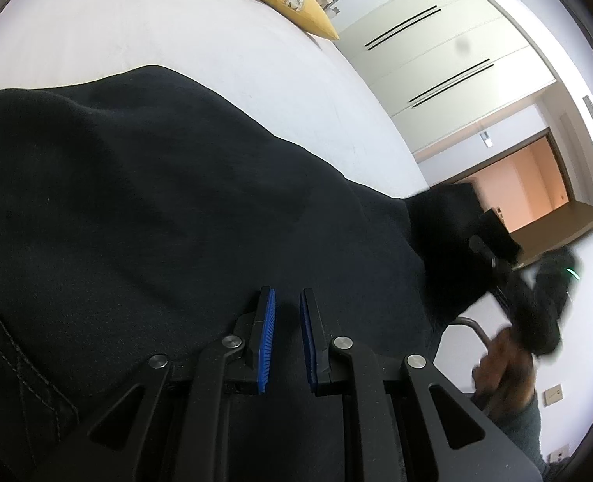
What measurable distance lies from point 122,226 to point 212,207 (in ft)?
0.154

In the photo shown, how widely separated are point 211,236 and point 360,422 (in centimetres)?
10.1

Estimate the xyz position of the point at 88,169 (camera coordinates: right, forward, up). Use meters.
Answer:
(-0.099, 0.081, 0.034)

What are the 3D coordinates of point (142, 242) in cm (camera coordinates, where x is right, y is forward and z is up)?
(-6.8, 9.2, -0.1)

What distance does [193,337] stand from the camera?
0.299ft

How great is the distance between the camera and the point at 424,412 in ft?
0.148

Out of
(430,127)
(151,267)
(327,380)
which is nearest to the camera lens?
(327,380)

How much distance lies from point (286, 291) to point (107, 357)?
3.69 inches

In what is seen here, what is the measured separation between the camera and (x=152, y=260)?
3.65 inches

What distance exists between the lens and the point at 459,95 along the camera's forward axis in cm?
209.3

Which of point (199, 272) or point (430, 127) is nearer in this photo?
point (199, 272)

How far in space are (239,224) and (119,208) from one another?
0.205 ft

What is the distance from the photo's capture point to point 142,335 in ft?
0.255

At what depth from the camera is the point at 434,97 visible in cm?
227.3

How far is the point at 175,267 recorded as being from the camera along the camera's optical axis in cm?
9.8

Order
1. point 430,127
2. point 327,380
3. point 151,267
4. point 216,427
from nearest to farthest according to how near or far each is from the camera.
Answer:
1. point 216,427
2. point 327,380
3. point 151,267
4. point 430,127

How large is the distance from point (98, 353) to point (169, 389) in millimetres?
37

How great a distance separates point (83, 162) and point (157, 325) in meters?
0.087

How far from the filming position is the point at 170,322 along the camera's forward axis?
8.8cm

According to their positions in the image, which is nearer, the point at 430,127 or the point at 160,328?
the point at 160,328

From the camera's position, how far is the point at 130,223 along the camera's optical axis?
91 millimetres

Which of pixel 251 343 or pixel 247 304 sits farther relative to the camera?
pixel 247 304

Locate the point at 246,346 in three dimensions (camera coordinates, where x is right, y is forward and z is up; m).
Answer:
(-0.017, 0.079, -0.037)
